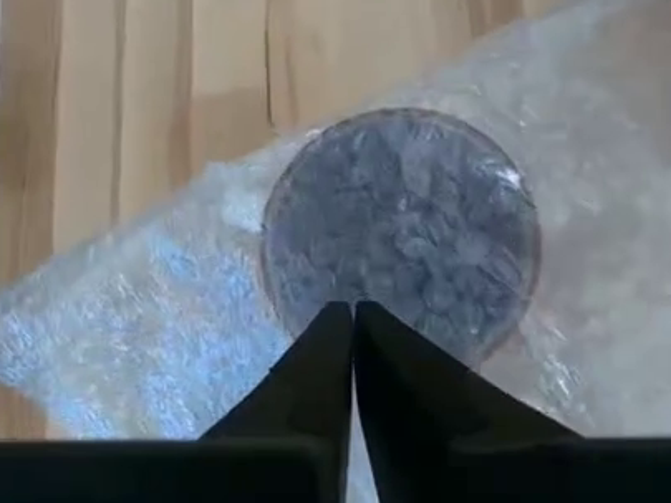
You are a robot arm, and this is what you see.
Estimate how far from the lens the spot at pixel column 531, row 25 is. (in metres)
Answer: 0.263 metres or so.
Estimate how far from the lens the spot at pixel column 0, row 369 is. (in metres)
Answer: 0.302 metres or so.
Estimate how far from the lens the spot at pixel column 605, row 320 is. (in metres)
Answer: 0.244 metres or so.
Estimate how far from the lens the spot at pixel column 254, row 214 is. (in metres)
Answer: 0.281 metres or so.
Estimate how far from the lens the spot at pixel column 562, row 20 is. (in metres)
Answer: 0.260 metres or so.
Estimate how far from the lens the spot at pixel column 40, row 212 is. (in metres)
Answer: 0.307 metres or so.
